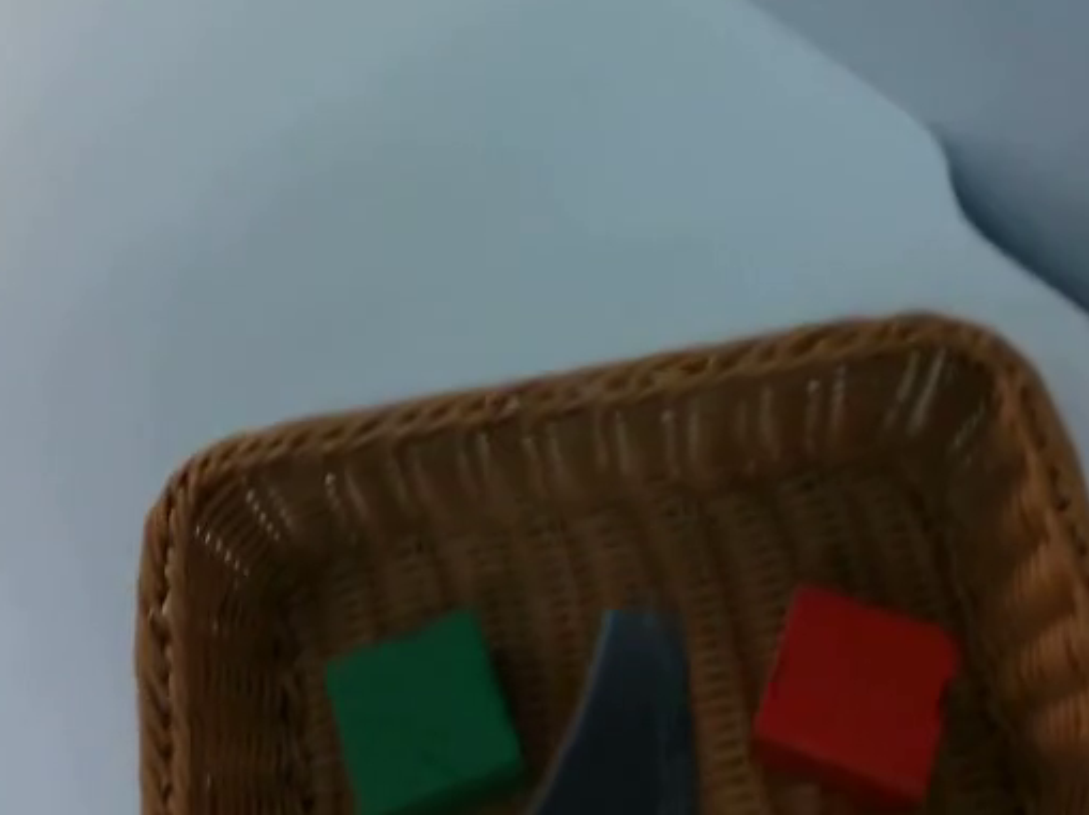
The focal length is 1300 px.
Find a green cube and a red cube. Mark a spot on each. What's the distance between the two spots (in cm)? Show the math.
Green cube: pixel (422, 713), depth: about 38.6 cm
Red cube: pixel (854, 692), depth: about 38.0 cm
Offset across the image: about 12.6 cm
Depth offset = 38.6 - 38.0 = 0.6 cm
Total distance = sqrt(offset across the image^2 + depth offset^2) = sqrt(12.6^2 + 0.6^2) = 12.6 cm
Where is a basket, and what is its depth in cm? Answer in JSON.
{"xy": [578, 392], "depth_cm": 43.0}
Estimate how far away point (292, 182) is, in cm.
55.7
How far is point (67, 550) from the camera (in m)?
0.488
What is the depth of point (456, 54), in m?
0.581
